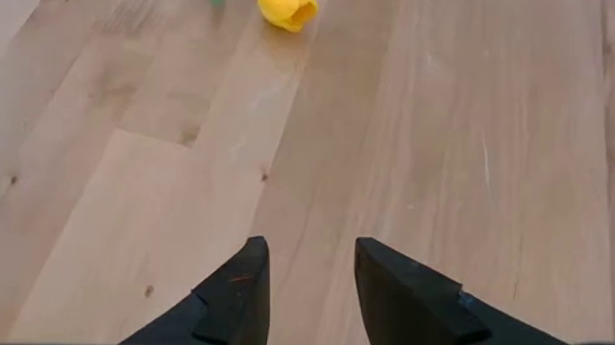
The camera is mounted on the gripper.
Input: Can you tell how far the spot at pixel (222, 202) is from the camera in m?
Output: Maybe 0.229 metres.
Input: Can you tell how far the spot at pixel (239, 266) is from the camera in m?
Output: Maybe 0.085 metres.
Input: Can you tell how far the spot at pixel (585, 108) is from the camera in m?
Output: Maybe 0.282 metres.
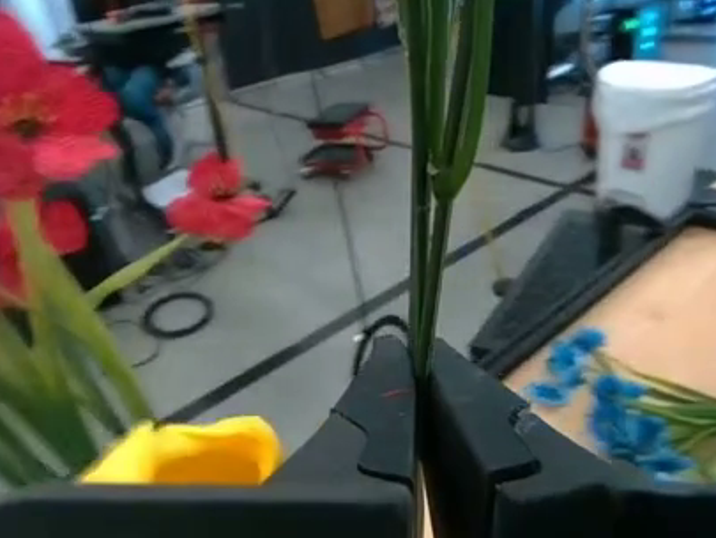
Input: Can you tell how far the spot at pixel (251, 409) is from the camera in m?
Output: Maybe 1.777 metres.
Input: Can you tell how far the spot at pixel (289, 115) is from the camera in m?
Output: Maybe 4.323 metres.
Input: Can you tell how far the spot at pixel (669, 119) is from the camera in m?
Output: Maybe 2.171 metres.
